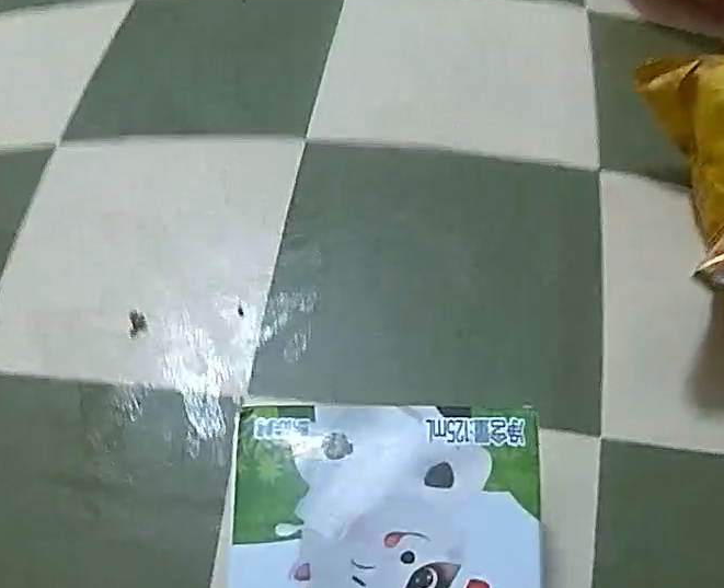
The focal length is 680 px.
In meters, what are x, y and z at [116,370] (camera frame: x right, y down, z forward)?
(-0.060, 0.017, 0.155)

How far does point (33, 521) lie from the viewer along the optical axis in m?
0.14

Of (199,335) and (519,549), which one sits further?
(199,335)

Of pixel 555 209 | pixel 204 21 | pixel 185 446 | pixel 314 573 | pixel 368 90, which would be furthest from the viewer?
pixel 204 21

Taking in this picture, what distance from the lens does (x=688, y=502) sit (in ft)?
0.43

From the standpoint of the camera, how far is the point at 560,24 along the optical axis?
206 mm

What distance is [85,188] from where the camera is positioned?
0.602ft

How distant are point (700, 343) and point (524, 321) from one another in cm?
4.5

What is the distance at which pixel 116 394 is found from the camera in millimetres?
152

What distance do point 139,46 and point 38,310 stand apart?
4.00 inches

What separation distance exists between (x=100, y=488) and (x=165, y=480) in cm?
1.7

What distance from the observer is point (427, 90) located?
192mm

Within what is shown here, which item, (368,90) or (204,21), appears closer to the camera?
(368,90)

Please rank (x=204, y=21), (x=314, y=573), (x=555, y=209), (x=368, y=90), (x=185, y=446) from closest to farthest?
(x=314, y=573) → (x=185, y=446) → (x=555, y=209) → (x=368, y=90) → (x=204, y=21)

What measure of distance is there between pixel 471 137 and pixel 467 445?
10.9 cm

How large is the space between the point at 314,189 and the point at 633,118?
9.6 cm

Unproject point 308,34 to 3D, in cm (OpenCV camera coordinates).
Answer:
(-1.8, -8.5, 20.7)

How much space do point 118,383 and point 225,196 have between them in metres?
0.06

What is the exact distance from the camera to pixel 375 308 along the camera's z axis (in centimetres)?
15.8

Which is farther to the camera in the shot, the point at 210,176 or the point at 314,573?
the point at 210,176

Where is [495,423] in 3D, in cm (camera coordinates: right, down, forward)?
(2.0, 1.9, 9.9)

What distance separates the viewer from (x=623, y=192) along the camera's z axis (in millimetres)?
171

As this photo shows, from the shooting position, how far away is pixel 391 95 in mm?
191
